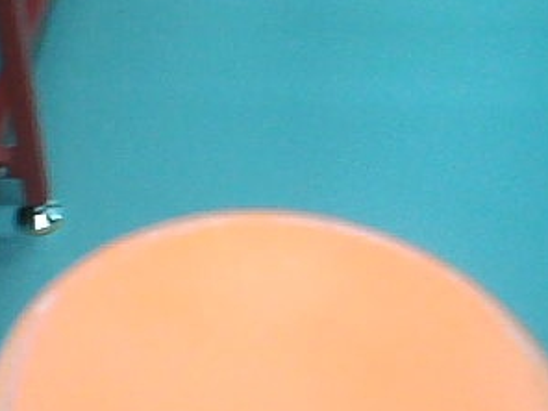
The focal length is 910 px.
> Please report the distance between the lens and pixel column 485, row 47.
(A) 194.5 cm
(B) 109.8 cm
(A)
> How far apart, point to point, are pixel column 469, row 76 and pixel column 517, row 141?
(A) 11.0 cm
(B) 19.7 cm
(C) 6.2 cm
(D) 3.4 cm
(B)
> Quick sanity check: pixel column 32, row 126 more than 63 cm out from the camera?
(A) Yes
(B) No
(A)
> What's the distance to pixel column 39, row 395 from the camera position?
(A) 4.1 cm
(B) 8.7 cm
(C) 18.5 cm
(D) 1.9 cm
(B)
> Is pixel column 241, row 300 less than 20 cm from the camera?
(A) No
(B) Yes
(B)
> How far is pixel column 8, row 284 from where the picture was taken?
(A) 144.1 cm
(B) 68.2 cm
(A)
